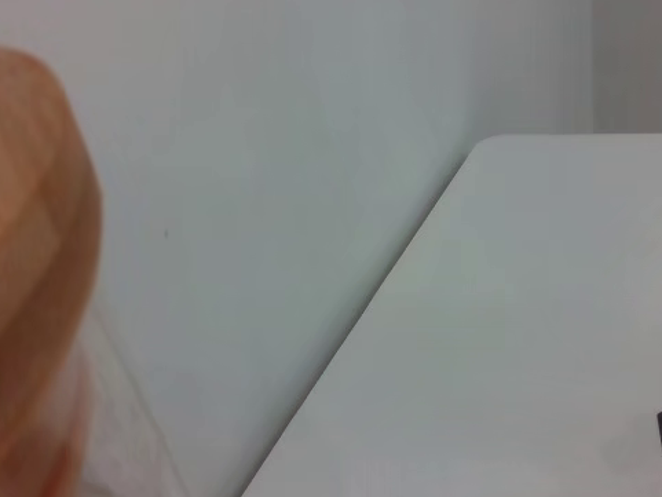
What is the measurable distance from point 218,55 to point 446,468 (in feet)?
0.88

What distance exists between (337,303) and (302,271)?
0.189 ft

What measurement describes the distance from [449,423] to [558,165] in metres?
0.33

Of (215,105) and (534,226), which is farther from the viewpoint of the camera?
(534,226)

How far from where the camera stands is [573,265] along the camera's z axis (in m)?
0.63

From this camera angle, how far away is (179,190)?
44.1 centimetres

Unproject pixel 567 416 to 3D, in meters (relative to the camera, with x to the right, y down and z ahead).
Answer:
(0.142, 0.101, 0.505)

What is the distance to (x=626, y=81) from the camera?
1080 mm

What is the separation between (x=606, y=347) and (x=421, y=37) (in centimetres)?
28.6

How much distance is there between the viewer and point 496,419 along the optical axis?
0.51 m

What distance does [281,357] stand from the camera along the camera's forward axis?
1.797 ft

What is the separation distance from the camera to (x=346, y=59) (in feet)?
1.89

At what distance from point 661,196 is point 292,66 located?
338 mm

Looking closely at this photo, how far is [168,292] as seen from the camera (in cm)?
44.2

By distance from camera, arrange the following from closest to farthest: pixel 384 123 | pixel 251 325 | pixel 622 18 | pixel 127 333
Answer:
pixel 127 333 < pixel 251 325 < pixel 384 123 < pixel 622 18

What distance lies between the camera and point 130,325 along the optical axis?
0.41m

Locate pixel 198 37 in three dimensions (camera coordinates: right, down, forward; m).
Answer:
(-0.069, -0.110, 0.442)

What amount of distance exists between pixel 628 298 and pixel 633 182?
160 millimetres

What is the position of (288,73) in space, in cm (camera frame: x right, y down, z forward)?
(-2.6, -10.8, 51.8)

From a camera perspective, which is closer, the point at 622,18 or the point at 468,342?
the point at 468,342

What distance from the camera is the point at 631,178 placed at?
714mm

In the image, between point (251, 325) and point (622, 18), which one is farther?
point (622, 18)

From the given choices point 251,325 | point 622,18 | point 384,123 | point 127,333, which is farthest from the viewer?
point 622,18
